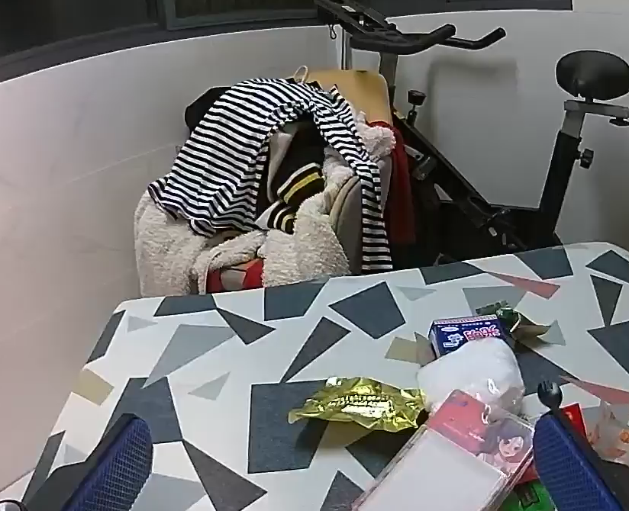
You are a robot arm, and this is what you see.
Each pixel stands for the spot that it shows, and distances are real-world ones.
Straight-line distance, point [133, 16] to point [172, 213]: 720 mm.
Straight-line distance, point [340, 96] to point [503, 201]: 739 mm.
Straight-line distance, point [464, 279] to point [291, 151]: 494 mm.
